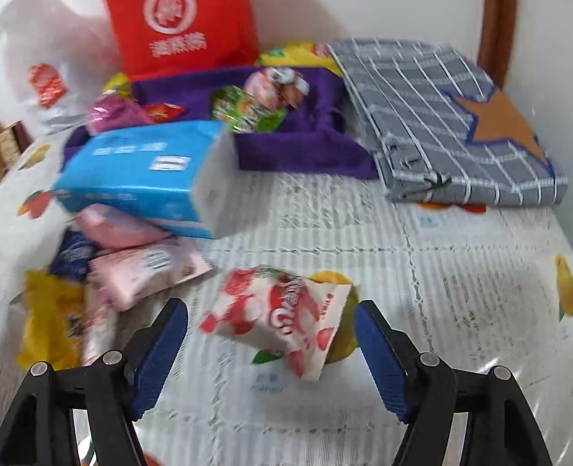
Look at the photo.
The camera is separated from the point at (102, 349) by 0.12 metres.
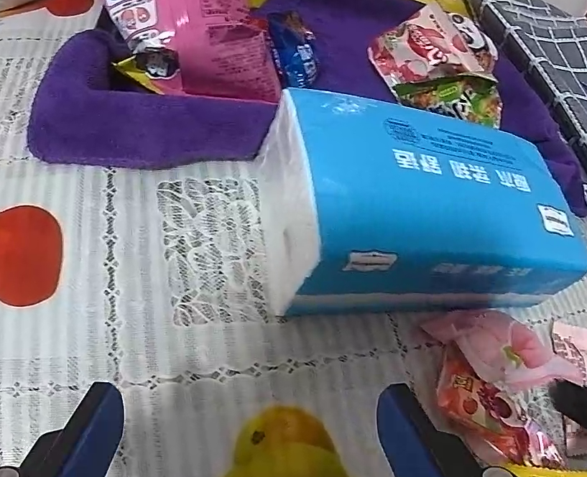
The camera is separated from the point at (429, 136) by 0.19 metres.
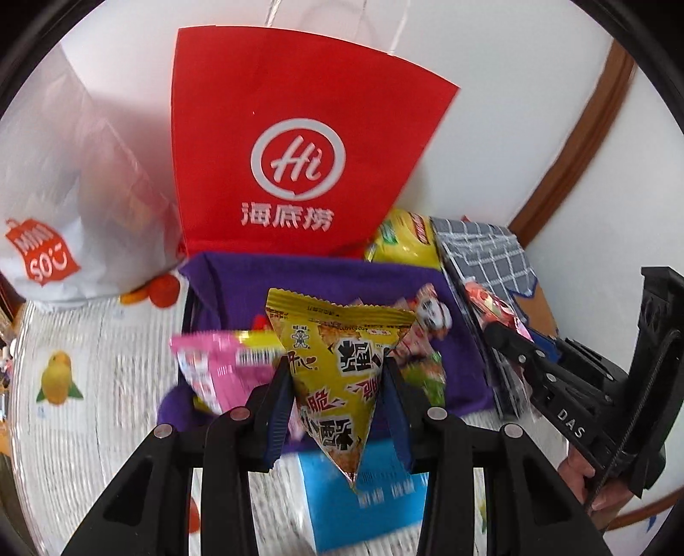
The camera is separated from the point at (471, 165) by 0.39 metres.
